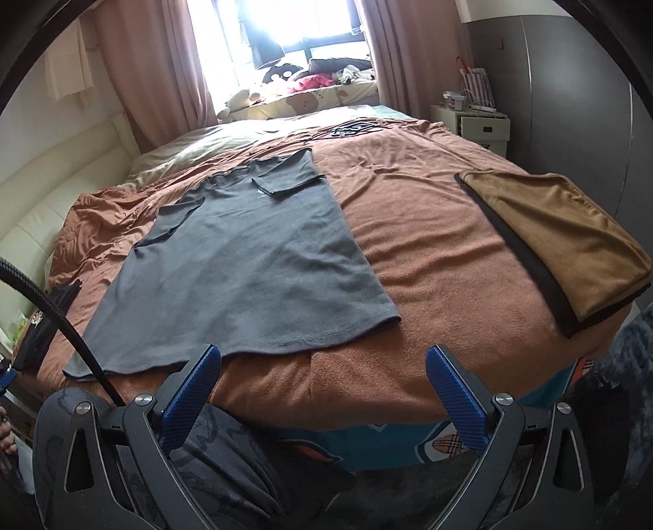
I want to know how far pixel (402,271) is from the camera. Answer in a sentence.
The depth is 0.301 meters.
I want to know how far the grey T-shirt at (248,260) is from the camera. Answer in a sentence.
The depth is 0.377 meters.
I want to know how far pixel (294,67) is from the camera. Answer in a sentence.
The depth is 1.693 meters.
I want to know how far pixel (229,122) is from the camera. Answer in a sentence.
The depth is 1.442 meters.
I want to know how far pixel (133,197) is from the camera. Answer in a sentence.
The depth is 0.933 meters.
